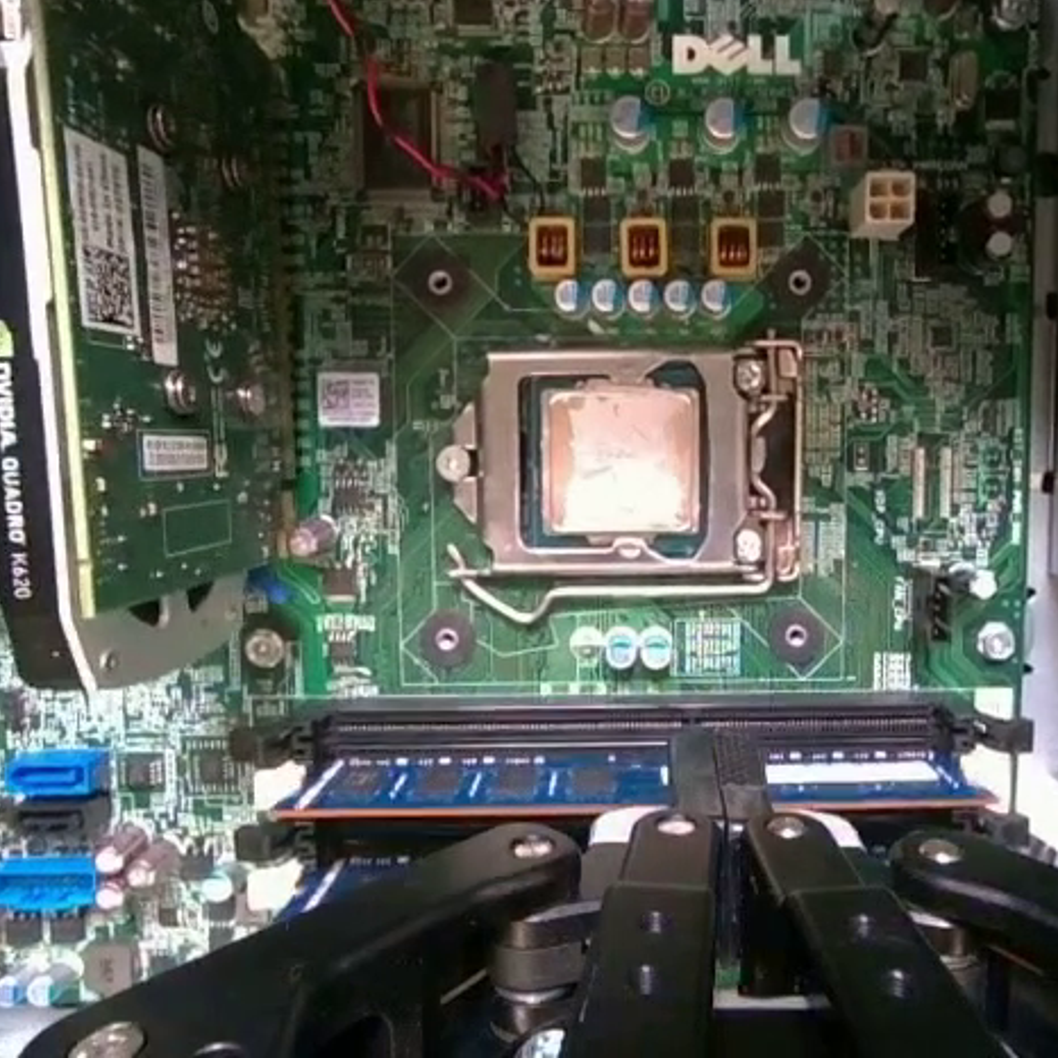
- the bare processor socket tip-to-tip length: 7.3 cm
- range the graphics card at (121, 309) to the pale label at (859, 773): 15.7 cm
- the bare processor socket width (real): 5.1 cm
- the graphics card camera range: 12.6 cm
